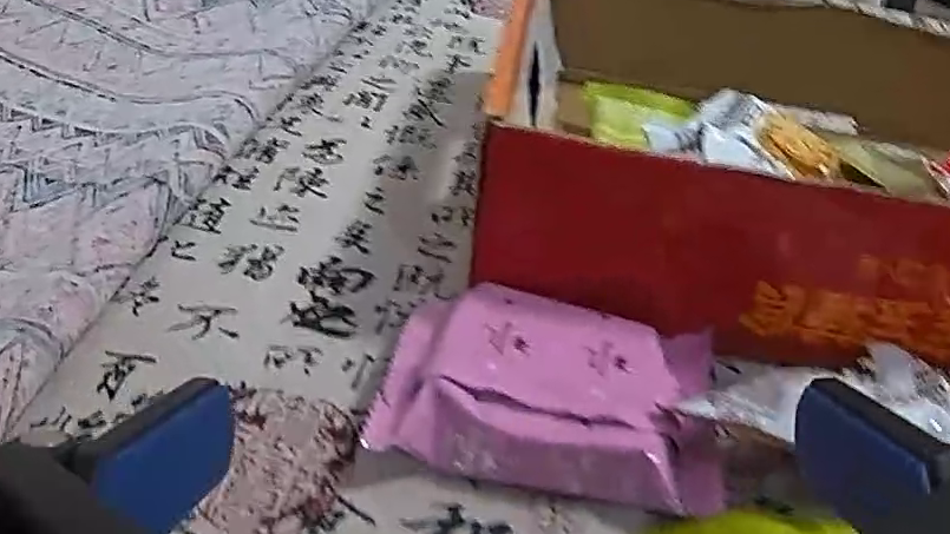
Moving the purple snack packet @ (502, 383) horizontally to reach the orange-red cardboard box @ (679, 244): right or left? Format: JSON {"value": "right"}
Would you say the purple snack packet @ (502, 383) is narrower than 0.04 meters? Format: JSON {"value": false}
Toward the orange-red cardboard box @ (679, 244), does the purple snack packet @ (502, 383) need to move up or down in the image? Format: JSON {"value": "up"}
